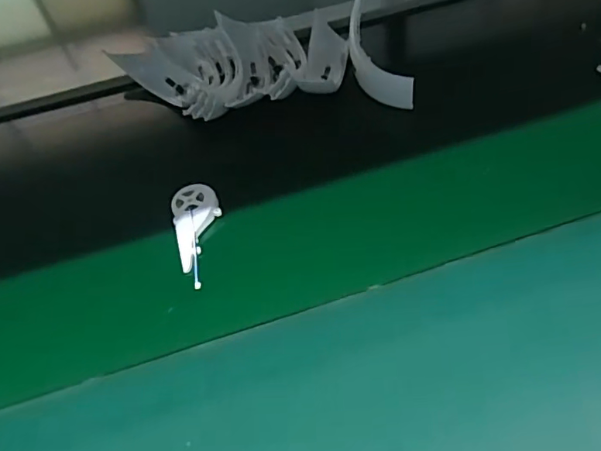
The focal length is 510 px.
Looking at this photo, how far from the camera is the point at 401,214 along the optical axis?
0.524 metres

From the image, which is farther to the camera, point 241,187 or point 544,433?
point 241,187

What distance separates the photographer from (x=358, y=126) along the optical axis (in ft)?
2.110

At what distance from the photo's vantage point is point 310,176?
0.679 meters

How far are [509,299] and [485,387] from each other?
0.259 ft

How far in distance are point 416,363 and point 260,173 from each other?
1.227 feet

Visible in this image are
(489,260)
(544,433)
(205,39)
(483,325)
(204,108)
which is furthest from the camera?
(205,39)

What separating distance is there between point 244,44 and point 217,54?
0.150 ft

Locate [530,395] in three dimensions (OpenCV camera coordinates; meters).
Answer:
(0.166, 0.122, 0.355)

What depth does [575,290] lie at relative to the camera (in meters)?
0.402

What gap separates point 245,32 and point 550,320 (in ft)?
1.633

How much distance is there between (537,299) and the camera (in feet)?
1.318

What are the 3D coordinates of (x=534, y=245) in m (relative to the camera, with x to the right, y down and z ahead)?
(0.207, 0.017, 0.439)

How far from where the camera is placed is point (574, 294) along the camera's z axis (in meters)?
0.400

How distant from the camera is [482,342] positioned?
0.382 m

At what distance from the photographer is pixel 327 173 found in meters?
0.674

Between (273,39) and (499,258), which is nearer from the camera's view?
(499,258)

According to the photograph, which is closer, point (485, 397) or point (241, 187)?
point (485, 397)

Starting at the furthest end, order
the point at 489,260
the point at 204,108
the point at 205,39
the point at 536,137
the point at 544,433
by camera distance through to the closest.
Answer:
the point at 205,39, the point at 204,108, the point at 536,137, the point at 489,260, the point at 544,433

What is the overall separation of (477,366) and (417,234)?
18.3cm

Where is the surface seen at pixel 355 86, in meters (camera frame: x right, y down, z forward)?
(0.068, -0.167, 0.619)

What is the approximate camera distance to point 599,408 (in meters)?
0.342

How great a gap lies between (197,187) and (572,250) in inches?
14.10
